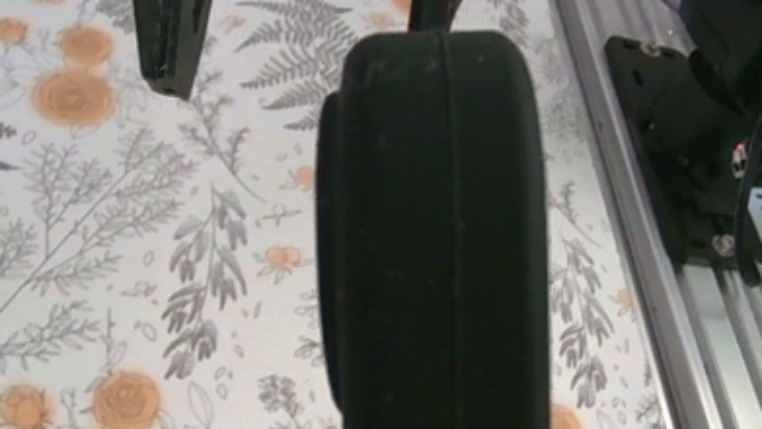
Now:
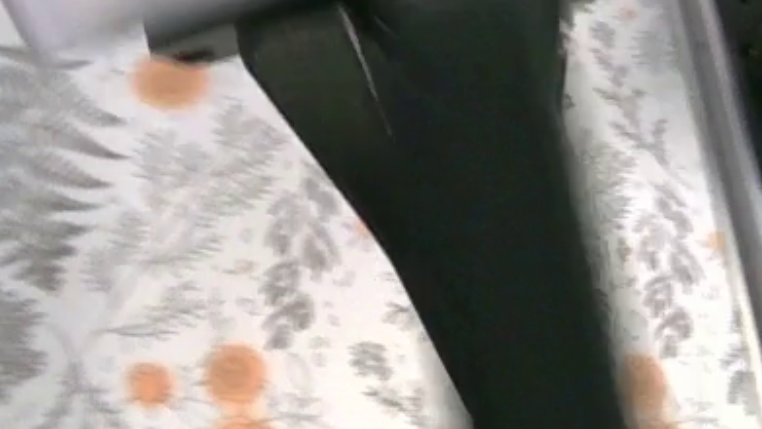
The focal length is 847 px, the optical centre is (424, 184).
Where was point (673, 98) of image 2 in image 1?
[579, 164]
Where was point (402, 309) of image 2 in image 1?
[314, 343]
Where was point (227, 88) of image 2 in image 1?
[134, 112]
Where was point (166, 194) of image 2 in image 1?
[59, 209]
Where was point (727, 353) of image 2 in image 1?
[642, 406]
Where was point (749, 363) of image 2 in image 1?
[661, 416]
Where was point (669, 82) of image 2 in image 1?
[574, 150]
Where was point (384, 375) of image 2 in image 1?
[294, 411]
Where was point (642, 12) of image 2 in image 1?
[547, 86]
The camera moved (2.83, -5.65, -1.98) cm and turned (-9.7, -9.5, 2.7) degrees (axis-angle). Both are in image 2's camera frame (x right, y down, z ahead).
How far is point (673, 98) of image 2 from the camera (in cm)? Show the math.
In image 1: (579, 164)
Lens distortion: small
Without the rotation = (579, 164) rotated by (9.7, 9.5, -2.7) degrees = (730, 3)
Shift in y = 3 - 98 = -95 px
Pixels from centre = 3 - 184 = -181 px
Depth = (focal length · move down - pixels from centre · move ahead) / shift = (847 · (-5.65) - (-181) · (-1.98)) / (-95) = (-4785.55 - 358.38) / (-95) = -5143.93 / (-95) = 54.1 cm
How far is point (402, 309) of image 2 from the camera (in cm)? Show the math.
In image 1: (314, 343)
Lens distortion: small
Without the rotation = (314, 343) rotated by (9.7, 9.5, -2.7) degrees = (460, 199)
Shift in y = 199 - 309 = -110 px
Pixels from centre = 199 - 184 = 15 px
Depth = (focal length · move down - pixels from centre · move ahead) / shift = (847 · (-5.65) - 15 · (-1.98)) / (-110) = (-4785.55 - (-29.7)) / (-110) = -4755.85 / (-110) = 43.2 cm
